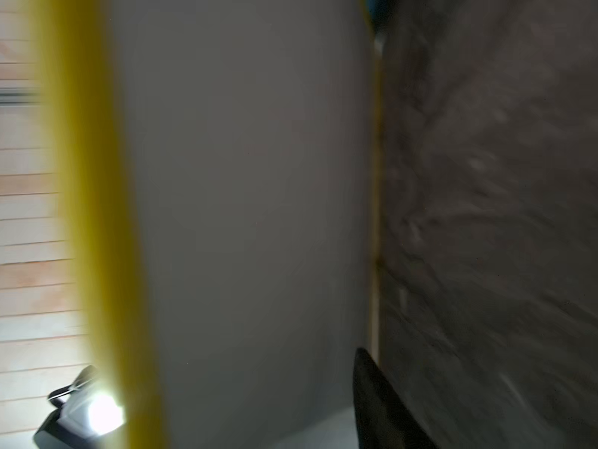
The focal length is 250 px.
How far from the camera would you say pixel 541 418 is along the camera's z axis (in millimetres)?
90

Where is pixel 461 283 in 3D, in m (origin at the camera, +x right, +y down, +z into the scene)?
(0.081, 0.027, 0.124)

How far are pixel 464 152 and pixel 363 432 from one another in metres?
0.12

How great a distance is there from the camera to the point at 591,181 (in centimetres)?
7.0

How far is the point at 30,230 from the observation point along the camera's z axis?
2.215 ft

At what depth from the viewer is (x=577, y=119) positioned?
0.07 metres

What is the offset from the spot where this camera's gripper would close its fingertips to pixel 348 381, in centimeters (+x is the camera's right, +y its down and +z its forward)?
(3.8, 6.5, 10.2)

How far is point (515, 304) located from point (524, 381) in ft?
0.09

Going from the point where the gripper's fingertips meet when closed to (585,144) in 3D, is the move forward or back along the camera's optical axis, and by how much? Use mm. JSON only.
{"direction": "back", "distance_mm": 25}

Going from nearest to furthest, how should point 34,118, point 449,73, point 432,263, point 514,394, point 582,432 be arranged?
point 582,432 → point 514,394 → point 449,73 → point 432,263 → point 34,118

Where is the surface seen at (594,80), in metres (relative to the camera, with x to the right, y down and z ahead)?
(0.081, -0.037, 0.067)

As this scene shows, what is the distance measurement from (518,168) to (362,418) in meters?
0.10

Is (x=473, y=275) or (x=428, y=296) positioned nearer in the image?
(x=473, y=275)

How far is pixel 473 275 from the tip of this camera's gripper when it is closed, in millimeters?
87

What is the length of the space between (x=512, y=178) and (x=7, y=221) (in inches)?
40.11

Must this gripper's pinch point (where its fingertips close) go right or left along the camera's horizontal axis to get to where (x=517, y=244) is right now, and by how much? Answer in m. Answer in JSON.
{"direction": "right", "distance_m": 0.081}

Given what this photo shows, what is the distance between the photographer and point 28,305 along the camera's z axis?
26.74 inches

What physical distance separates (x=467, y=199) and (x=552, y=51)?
0.184 feet

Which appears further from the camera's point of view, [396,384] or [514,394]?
[396,384]

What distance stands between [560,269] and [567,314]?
0.043 feet

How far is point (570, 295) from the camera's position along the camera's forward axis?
77 millimetres

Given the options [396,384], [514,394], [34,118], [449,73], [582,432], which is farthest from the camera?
[34,118]

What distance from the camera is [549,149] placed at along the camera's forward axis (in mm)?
80

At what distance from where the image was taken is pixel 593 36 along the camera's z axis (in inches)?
2.63

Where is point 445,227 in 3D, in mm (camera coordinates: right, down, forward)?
(78, 1, 133)

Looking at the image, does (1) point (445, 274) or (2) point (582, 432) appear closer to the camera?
(2) point (582, 432)

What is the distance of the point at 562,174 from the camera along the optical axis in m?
0.08
